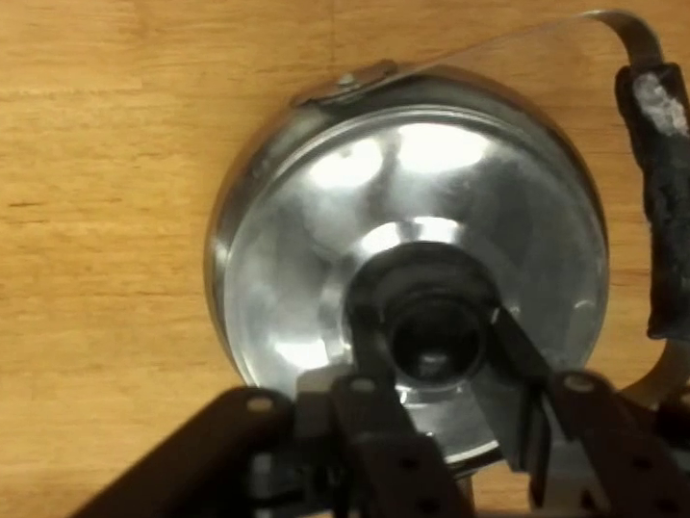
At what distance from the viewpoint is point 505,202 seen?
17.3cm

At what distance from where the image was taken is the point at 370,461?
0.319 ft

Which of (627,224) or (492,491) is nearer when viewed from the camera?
(627,224)

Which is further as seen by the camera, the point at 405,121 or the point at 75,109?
the point at 75,109

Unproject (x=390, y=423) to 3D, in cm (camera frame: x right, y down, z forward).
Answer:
(0.7, 2.6, 11.2)

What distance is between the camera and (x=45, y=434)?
0.275 meters

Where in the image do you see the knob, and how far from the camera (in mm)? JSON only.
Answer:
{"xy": [434, 342], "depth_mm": 162}

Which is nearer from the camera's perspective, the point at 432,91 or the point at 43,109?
the point at 432,91

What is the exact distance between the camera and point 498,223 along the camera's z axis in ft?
0.570

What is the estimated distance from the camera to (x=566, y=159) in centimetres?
17.8

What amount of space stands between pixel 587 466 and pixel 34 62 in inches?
8.40

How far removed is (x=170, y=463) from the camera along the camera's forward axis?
0.102m

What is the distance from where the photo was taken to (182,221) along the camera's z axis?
251 millimetres

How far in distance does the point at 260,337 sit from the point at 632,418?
9.2 centimetres

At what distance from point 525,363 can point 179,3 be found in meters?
0.163

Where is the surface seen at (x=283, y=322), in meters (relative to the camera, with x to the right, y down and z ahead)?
(-0.016, 0.016, 0.178)

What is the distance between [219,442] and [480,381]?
78 millimetres

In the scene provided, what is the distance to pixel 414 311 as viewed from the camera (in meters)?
0.161

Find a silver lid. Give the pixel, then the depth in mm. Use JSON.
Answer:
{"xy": [294, 279], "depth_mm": 176}
